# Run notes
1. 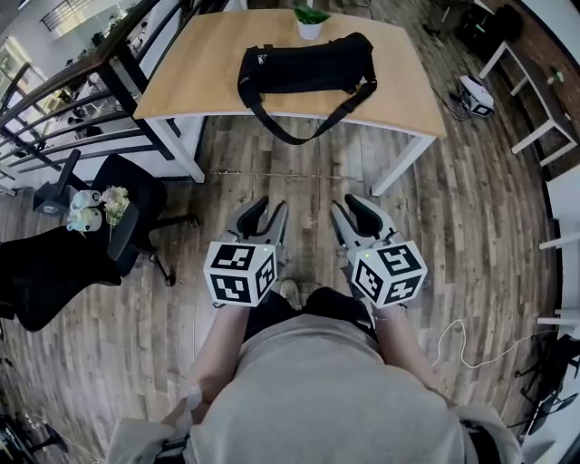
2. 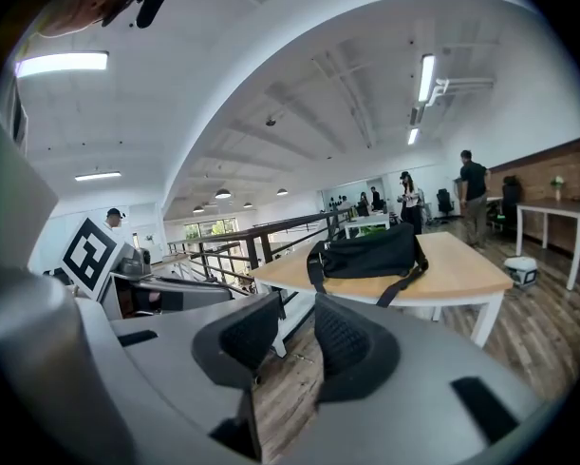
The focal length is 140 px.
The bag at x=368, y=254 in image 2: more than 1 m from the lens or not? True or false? False.
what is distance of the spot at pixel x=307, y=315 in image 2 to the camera 1.33 m.
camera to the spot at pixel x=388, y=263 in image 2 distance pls 0.47 m.
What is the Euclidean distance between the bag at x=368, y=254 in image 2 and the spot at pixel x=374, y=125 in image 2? 5.16 m.
